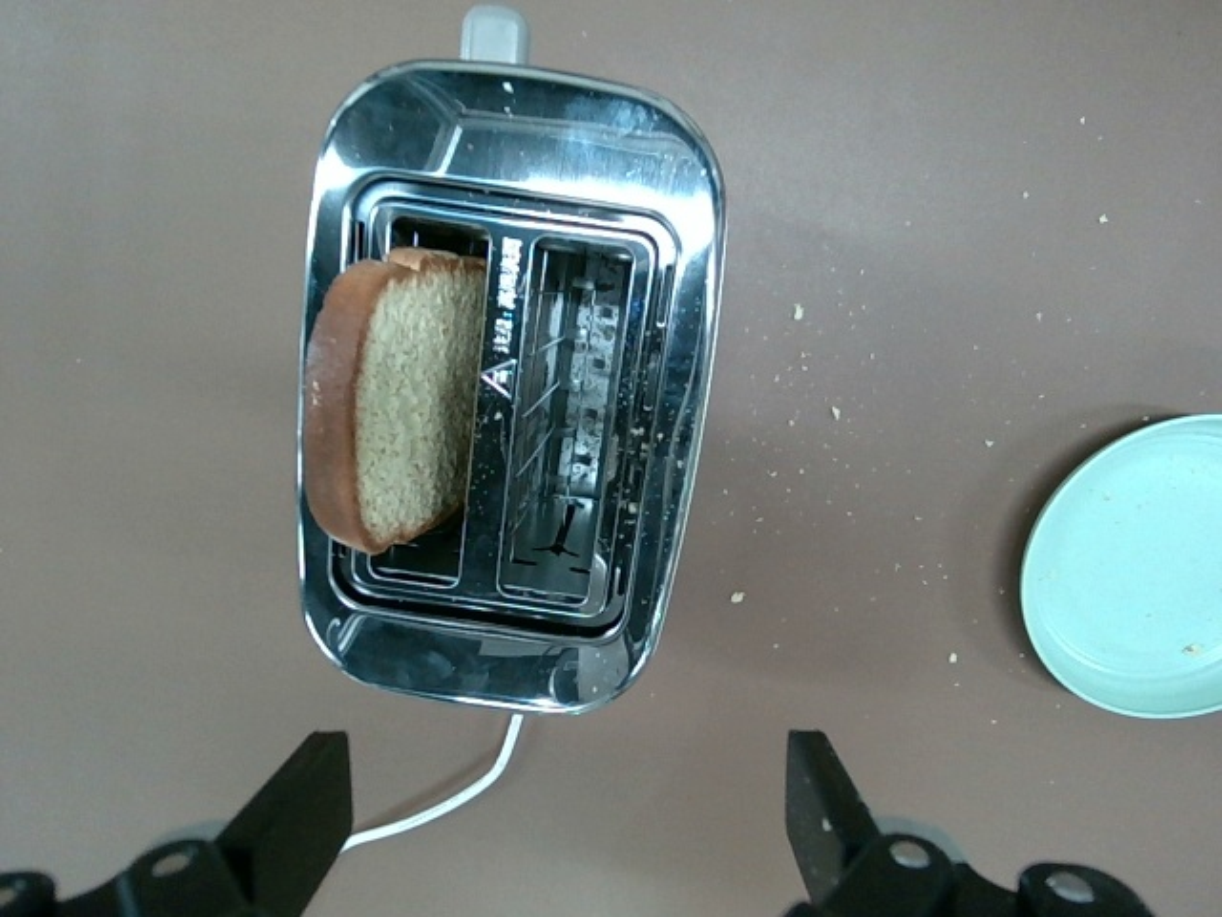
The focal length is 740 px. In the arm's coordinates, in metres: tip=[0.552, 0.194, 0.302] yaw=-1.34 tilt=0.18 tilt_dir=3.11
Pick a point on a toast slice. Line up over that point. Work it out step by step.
Toast slice: pixel (392, 352)
Where the gripper would land: (605, 542)
Error right in the picture ~ -0.067 m
Error up in the picture ~ 0.077 m
Picture right, in the arm's axes = (cos(yaw), sin(yaw)) = (cos(-1.34), sin(-1.34)) = (0.229, -0.973)
Picture up, in the arm's axes = (-sin(yaw), cos(yaw)) = (0.973, 0.229)
Move = error right * picture right + error up * picture up = -0.067 * (0.229, -0.973) + 0.077 * (0.973, 0.229) = (0.060, 0.083) m
New position = tip + move = (0.552, 0.194) + (0.060, 0.083) = (0.612, 0.277) m
Length of the move = sqrt(0.060**2 + 0.083**2) = 0.102 m
Lined up to begin with (within 0.02 m)? 0.102 >= 0.02, so no
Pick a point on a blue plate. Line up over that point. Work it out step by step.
Blue plate: pixel (1121, 564)
Where the gripper would land: (605, 542)
Error right in the picture ~ 0.316 m
Error up in the picture ~ -0.084 m
Picture right, in the arm's axes = (cos(yaw), sin(yaw)) = (cos(-1.34), sin(-1.34)) = (0.229, -0.973)
Picture up, in the arm's axes = (-sin(yaw), cos(yaw)) = (0.973, 0.229)
Move = error right * picture right + error up * picture up = 0.316 * (0.229, -0.973) + (-0.084) * (0.973, 0.229) = (-0.009, -0.327) m
New position = tip + move = (0.552, 0.194) + (-0.009, -0.327) = (0.543, -0.133) m
Length of the move = sqrt((-0.009)**2 + (-0.327)**2) = 0.327 m
Lined up to begin with (within 0.02 m)? 0.327 >= 0.02, so no
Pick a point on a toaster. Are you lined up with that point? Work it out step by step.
Toaster: pixel (579, 182)
Where the gripper would land: (605, 542)
Error right in the picture ~ -0.006 m
Error up in the picture ~ 0.131 m
Picture right, in the arm's axes = (cos(yaw), sin(yaw)) = (cos(-1.34), sin(-1.34)) = (0.229, -0.973)
Picture up, in the arm's axes = (-sin(yaw), cos(yaw)) = (0.973, 0.229)
Move = error right * picture right + error up * picture up = -0.006 * (0.229, -0.973) + 0.131 * (0.973, 0.229) = (0.126, 0.036) m
New position = tip + move = (0.552, 0.194) + (0.126, 0.036) = (0.678, 0.230) m
Length of the move = sqrt(0.126**2 + 0.036**2) = 0.131 m
Lined up (within 0.02 m)? 0.131 >= 0.02, so no
